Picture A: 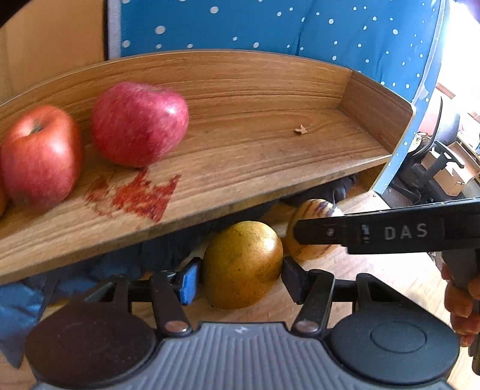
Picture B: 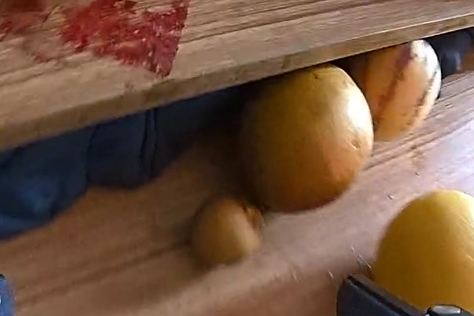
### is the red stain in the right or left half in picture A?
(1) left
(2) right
(1) left

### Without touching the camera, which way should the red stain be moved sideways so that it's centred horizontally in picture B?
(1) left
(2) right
(2) right

